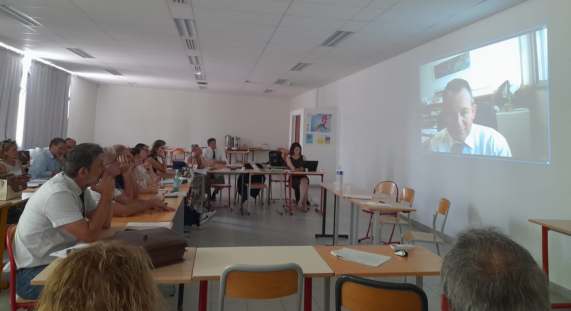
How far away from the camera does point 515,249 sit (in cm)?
88

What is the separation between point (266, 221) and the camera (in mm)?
5484

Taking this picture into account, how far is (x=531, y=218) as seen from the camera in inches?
132

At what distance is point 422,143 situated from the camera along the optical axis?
5.14 m

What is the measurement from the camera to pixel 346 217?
19.6 ft

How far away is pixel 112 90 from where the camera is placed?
1135cm

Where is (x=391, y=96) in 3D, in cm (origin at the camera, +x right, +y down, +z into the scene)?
(197, -109, 602)

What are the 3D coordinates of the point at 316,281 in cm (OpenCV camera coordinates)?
(31, 124, 321)

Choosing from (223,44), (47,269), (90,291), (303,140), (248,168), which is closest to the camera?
(90,291)

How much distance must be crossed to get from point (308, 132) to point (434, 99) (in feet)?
13.8

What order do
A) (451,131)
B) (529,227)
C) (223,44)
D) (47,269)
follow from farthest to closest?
(223,44) > (451,131) > (529,227) > (47,269)

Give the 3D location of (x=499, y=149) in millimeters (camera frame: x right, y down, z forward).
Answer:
(2478, -67, 3764)

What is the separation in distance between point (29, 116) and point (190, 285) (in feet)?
21.3

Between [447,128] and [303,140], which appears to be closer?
[447,128]

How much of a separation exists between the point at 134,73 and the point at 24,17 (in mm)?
4117

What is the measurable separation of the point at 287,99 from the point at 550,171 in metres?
10.1

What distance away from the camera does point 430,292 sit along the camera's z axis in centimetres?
303

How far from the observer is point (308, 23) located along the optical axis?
14.3 feet

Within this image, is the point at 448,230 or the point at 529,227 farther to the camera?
the point at 448,230

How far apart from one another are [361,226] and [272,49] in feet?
11.2

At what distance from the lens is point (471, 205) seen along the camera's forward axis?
165 inches

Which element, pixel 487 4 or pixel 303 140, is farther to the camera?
pixel 303 140

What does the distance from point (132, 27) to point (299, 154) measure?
3.81 m
